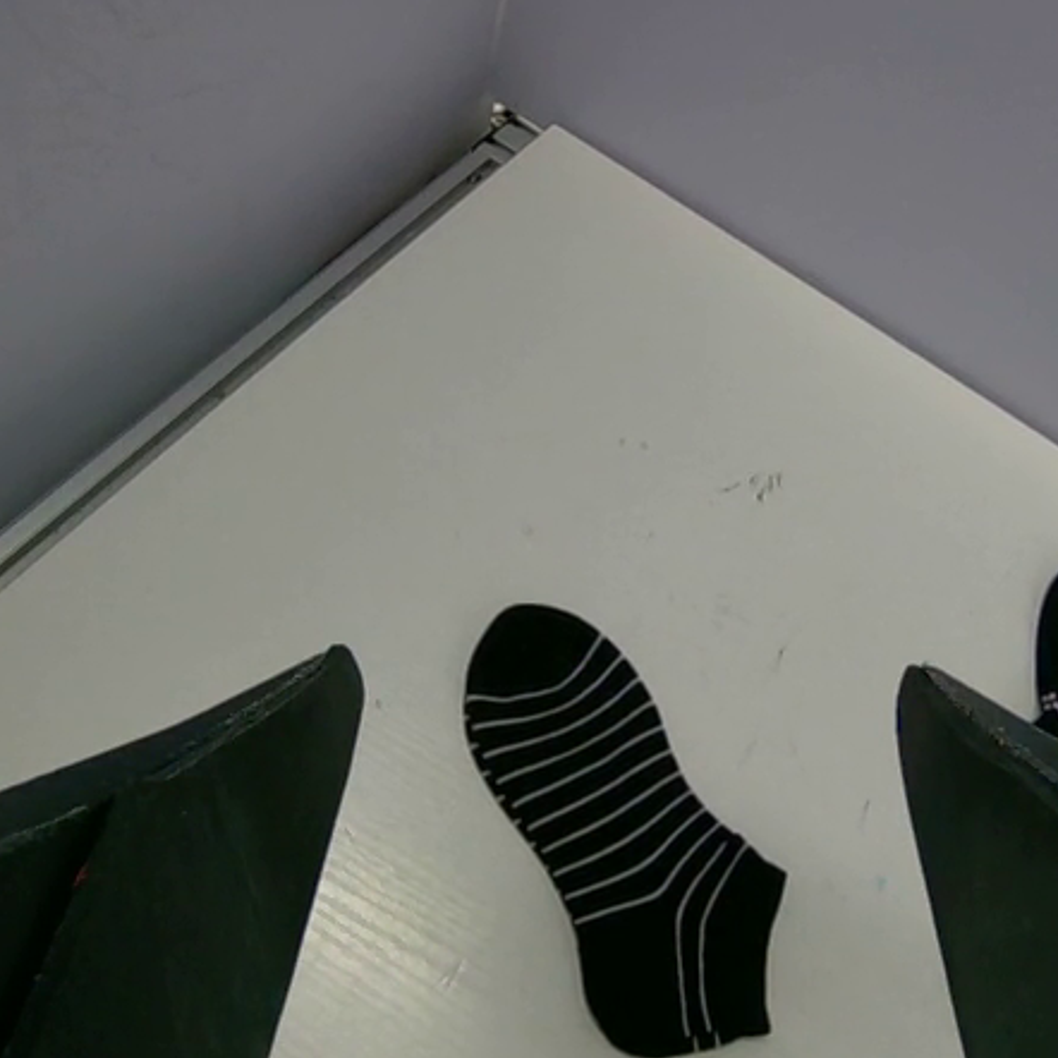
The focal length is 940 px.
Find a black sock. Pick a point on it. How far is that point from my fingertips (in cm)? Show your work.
Where the fingertips would meet: pixel (627, 682), depth ≈ 14.9 cm
Black sock: pixel (671, 898), depth ≈ 39.9 cm
Forward = object depth - fingertip depth = 39.9 - 14.9 = 25.0 cm
Right of the fingertips ≈ 0.9 cm
Down from the fingertips ≈ 12.2 cm
Straight-line distance = √(forward² + right² + down²) = √(25.0² + 0.9² + 12.2²) = 27.8 cm
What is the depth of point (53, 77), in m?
0.332
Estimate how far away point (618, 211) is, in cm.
60.4
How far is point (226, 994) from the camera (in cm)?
10.5
